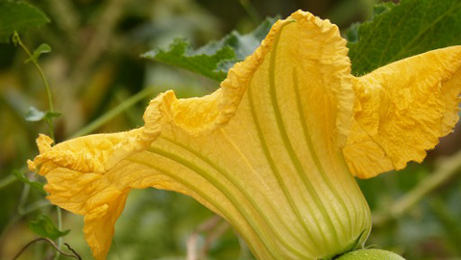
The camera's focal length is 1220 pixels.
Could you work out the distance between the squash flower petal near <271, 145> and the spot at pixel <344, 250>, in centimeters? Digits only. Answer: 4.8
In three-dimensional space, how far apart are the spot at pixel <446, 6> and the spot at pixel <396, 51>, in centimeters? Digits only. Answer: 2.9
What distance separates the squash flower petal from the camera, in centimeters? Digits only. Answer: 46.1
If I'm looking through this camera, how far away is the spot at pixel <344, 250>, in centimeters? Digits only. Answer: 46.0
What depth would a depth sensor at the camera report for the spot at pixel <396, 51>, in centimeters? Digits only. Answer: 52.3
What's the depth of the spot at pixel <446, 6> in this frame, in centimeters? Digits only. Answer: 51.1
